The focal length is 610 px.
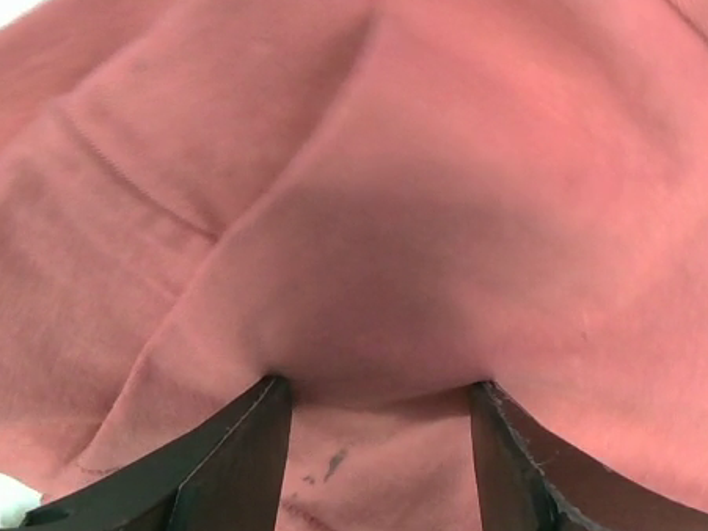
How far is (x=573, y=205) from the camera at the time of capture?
0.407ft

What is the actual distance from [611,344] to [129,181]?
109mm

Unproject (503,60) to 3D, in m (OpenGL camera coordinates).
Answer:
(0.028, 0.039, -0.114)

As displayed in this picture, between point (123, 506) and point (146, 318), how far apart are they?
64mm

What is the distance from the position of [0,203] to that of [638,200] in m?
0.128

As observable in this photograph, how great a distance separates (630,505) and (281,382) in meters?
0.083

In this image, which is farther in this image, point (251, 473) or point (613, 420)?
point (613, 420)

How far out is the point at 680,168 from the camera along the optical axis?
0.398 feet

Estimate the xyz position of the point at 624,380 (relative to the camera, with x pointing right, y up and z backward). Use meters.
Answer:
(0.064, -0.028, -0.140)

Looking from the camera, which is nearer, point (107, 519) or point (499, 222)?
point (107, 519)

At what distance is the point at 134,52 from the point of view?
0.376ft

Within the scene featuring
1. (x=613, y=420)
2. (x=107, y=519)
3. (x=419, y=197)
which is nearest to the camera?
(x=107, y=519)

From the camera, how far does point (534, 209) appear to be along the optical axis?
12.4cm

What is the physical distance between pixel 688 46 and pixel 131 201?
0.370 feet

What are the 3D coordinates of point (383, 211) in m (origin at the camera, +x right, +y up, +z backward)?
(0.006, 0.011, -0.124)

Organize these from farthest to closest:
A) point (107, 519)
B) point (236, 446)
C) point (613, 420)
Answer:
point (613, 420) → point (236, 446) → point (107, 519)

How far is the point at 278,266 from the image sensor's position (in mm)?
130

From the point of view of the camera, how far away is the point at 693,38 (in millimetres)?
112

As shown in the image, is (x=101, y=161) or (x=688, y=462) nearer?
(x=101, y=161)

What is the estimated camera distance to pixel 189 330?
13.5cm

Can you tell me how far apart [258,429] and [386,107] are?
0.065 m

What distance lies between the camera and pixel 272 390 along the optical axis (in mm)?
131

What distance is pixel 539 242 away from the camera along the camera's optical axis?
126 mm
